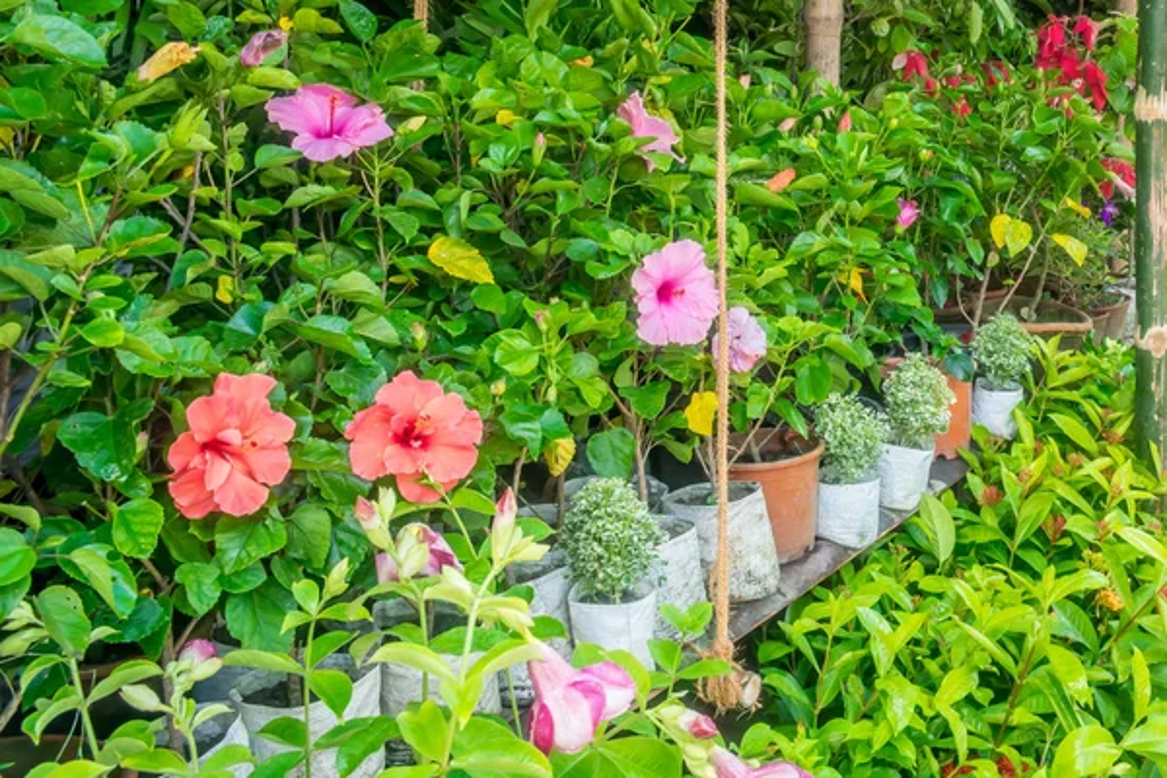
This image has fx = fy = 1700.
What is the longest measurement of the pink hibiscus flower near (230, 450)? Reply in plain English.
The real-world length of the pink hibiscus flower near (230, 450) comes to approximately 0.5 feet.
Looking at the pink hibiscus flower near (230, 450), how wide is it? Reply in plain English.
In reality, the pink hibiscus flower near (230, 450) is 0.3 feet wide.
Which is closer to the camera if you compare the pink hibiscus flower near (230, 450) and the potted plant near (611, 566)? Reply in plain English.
Of the pink hibiscus flower near (230, 450) and the potted plant near (611, 566), the camera is closer to the pink hibiscus flower.
